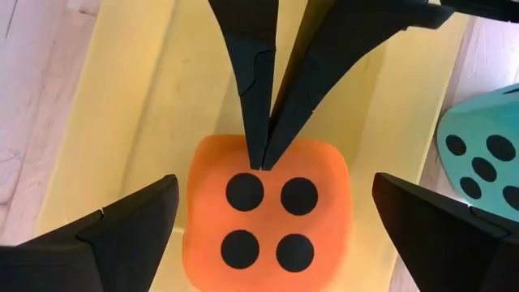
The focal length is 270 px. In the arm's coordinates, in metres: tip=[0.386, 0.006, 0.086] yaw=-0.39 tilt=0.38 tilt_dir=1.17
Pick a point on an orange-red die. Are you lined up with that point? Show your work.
Orange-red die: pixel (268, 212)
Spot straight below the gripper: (278, 186)
Gap right in the picture ~ -0.005 m
Gap up in the picture ~ -0.013 m
Picture right, in the arm's axes = (cos(yaw), sin(yaw)) = (cos(-0.39), sin(-0.39)) = (0.925, -0.380)
Picture up, in the arm's axes = (-sin(yaw), cos(yaw)) = (0.380, 0.925)
Move = gap right * picture right + gap up * picture up = -0.005 * (0.925, -0.380) + (-0.013) * (0.380, 0.925) = (-0.010, -0.010) m
New position = tip + move = (0.386, 0.006) + (-0.010, -0.010) = (0.376, -0.004) m
Distance to move = sqrt((-0.010)**2 + (-0.010)**2) = 0.014 m
Lined up (within 0.02 m)? 0.014 < 0.02, so yes
